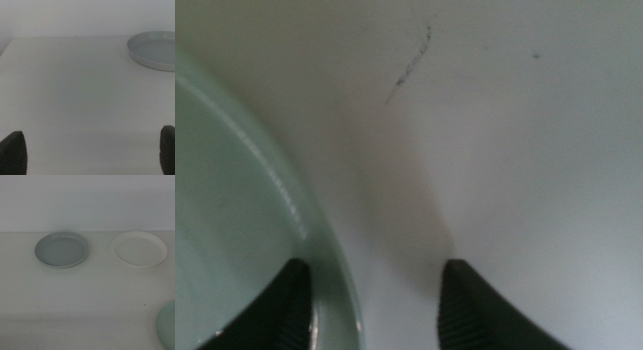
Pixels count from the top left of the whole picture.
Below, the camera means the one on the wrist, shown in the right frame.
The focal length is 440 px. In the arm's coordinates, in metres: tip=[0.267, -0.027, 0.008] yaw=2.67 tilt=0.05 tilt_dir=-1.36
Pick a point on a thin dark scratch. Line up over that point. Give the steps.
Thin dark scratch: pixel (400, 82)
Going straight down, the gripper lands at: (374, 283)
Gap right in the image ≈ 0.006 m
Gap up in the image ≈ 0.056 m
Image right, in the arm's axes = (cos(yaw), sin(yaw)) = (cos(2.67), sin(2.67)) = (-0.891, 0.454)
Image up, in the arm's axes = (-sin(yaw), cos(yaw)) = (-0.454, -0.891)
Move = gap right × image right + gap up × image up = 0.006 × (-0.891, 0.454) + 0.056 × (-0.454, -0.891) = (-0.031, -0.047) m
Target = tip + move = (0.267, -0.027) + (-0.031, -0.047) = (0.236, -0.074) m
Distance to move = √((-0.031)² + (-0.047)²) = 0.056 m
Lined up before moving (within 0.02 m)? 0.056 ≥ 0.02, so no
